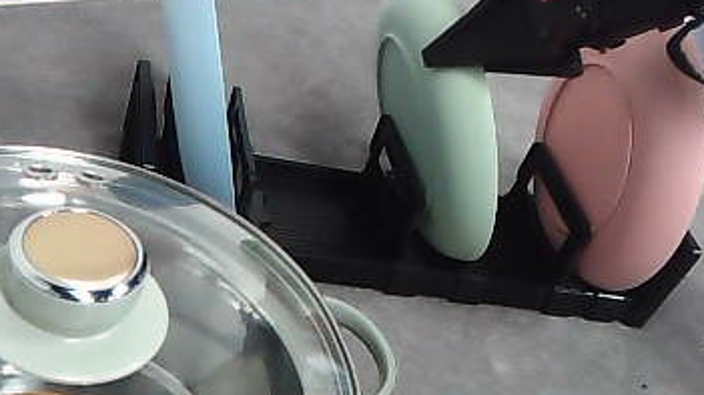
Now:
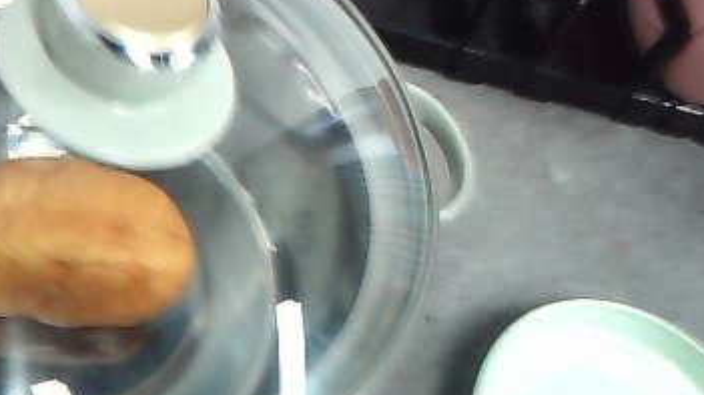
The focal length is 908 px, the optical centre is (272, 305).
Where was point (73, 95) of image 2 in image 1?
[30, 333]
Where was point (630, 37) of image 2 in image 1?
[545, 240]
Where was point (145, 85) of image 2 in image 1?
[91, 317]
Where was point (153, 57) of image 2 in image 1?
[94, 293]
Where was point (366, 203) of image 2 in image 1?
out of view
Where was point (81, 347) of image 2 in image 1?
out of view
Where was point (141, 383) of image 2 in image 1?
out of view
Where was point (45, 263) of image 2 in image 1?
out of view
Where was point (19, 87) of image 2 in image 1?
out of view
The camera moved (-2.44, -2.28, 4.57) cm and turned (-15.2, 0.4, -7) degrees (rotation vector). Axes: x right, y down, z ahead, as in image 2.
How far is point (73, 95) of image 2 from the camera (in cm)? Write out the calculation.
In image 1: (30, 333)
Lens distortion: small
Corrected for the turn = (30, 333) rotated by (15.2, -0.4, 7) degrees = (29, 57)
Disparity in x = 29 − 73 = -44 px
Pixels from centre = 29 − 272 = -243 px
Depth = (focal length × move right − pixels from centre × move ahead) / disparity = (908 × (-2.44) − (-243) × 4.57) / (-44) = (-2215.52 − (-1110.51)) / (-44) = -1105.01 / (-44) = 25.1 cm
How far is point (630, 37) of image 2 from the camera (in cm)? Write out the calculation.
In image 1: (545, 240)
Lens distortion: small
Corrected for the turn = (545, 240) rotated by (15.2, -0.4, 7) degrees = (573, 24)
Disparity in x = 573 − 630 = -57 px
Pixels from centre = 573 − 272 = 301 px
Depth = (focal length × move right − pixels from centre × move ahead) / disparity = (908 × (-2.44) − 301 × 4.57) / (-57) = (-2215.52 − 1375.57) / (-57) = -3591.09 / (-57) = 63.0 cm
